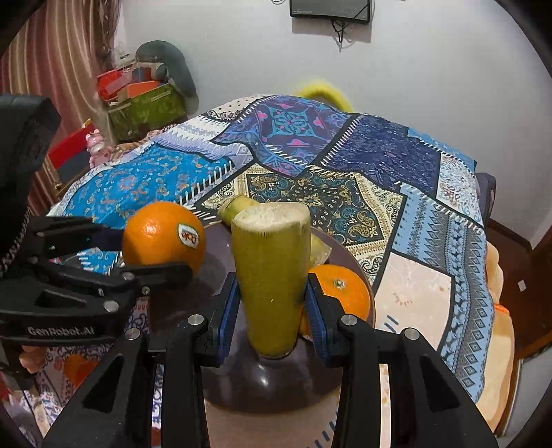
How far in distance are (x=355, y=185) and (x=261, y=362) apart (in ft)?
0.817

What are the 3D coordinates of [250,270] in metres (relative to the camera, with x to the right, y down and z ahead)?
(-0.008, 0.018, 0.092)

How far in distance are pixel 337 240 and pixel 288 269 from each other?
6.09 inches

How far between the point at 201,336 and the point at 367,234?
219 mm

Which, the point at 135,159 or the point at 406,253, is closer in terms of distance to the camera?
the point at 406,253

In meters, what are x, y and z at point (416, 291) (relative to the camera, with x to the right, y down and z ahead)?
(0.153, 0.066, 0.177)

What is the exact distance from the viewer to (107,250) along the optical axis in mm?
133

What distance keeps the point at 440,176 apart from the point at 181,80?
1500mm

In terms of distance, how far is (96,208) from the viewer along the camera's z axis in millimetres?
241

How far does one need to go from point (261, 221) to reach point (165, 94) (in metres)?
1.540

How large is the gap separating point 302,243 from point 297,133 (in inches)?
13.74

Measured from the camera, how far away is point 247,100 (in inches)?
16.75

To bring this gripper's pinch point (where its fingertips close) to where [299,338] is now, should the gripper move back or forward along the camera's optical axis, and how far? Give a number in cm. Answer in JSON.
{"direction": "forward", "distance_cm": 2.5}

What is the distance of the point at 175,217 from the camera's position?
13.1 centimetres

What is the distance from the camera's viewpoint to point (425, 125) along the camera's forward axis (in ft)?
2.713

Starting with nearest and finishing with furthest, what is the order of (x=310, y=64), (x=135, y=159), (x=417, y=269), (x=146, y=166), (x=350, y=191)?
(x=417, y=269) → (x=350, y=191) → (x=146, y=166) → (x=135, y=159) → (x=310, y=64)

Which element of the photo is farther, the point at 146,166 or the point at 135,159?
the point at 135,159

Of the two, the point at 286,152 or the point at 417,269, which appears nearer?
the point at 417,269

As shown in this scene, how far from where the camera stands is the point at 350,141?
0.365m

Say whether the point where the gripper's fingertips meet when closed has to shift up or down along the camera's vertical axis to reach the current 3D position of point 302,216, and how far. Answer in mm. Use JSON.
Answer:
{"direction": "up", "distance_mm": 41}

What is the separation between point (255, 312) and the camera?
0.346 feet

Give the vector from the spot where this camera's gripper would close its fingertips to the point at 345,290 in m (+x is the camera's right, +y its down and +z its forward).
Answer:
(0.052, 0.006, 0.008)

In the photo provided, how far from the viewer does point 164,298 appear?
0.533ft

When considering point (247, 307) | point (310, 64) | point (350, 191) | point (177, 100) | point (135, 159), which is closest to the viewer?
point (247, 307)

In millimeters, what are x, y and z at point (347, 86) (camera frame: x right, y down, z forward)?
(414, -751, 891)

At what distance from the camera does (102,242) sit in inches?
5.06

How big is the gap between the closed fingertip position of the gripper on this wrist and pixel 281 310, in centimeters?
2.7
